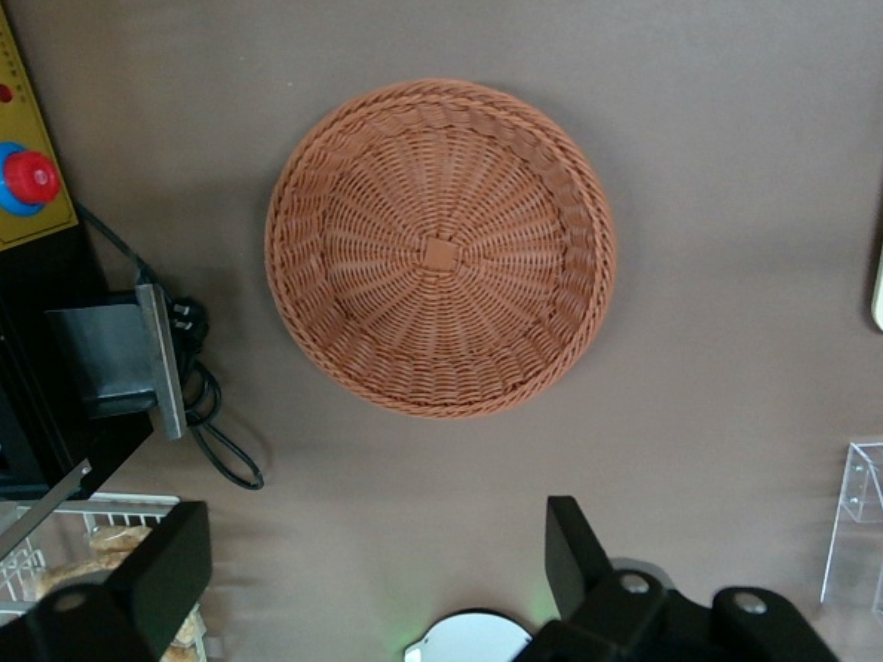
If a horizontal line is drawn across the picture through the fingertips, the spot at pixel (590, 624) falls below it.
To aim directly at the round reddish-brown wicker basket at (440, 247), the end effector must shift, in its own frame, up.
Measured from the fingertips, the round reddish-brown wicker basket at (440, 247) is 36.5 cm away.
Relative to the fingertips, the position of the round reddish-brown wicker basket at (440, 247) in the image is higher.
